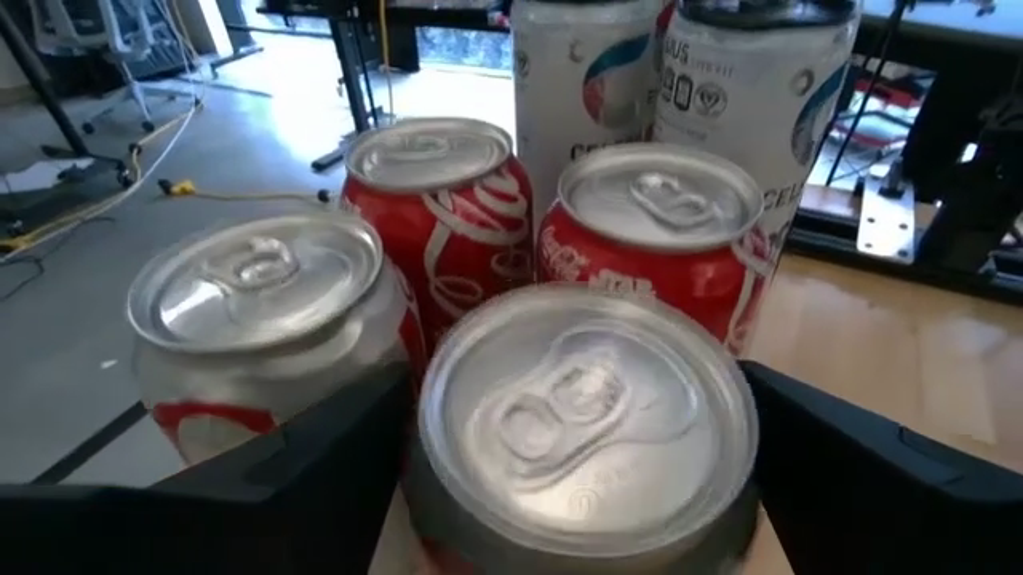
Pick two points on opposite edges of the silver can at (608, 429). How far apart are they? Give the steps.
True size ≈ 5.3 cm
Edge pixels: (417, 429), (758, 429)
Apparent size = 758 - 417 = 341 px
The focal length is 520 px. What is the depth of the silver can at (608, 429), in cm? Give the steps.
Depth = focal length * true size / apparent size = 520 * 5.3 / 341 = 8.1 cm
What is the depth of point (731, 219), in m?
0.131
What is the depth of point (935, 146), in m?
0.677
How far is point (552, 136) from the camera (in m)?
0.207
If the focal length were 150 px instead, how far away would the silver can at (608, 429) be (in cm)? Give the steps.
Depth = focal length * true size / apparent size = 150 * 5.3 / 341 = 2.3 cm
